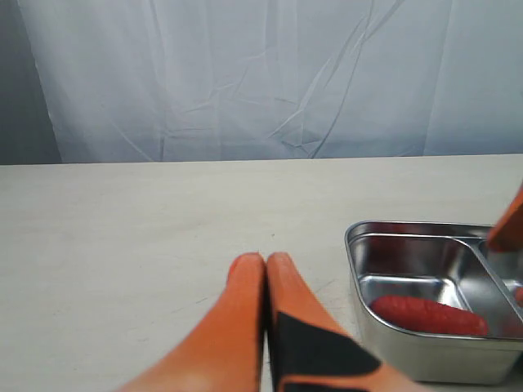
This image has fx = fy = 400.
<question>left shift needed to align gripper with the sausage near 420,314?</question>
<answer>no</answer>
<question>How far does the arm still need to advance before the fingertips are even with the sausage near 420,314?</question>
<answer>7.1 inches</answer>
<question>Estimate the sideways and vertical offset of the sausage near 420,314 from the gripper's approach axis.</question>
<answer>right: 5.3 inches and down: 6.2 inches</answer>
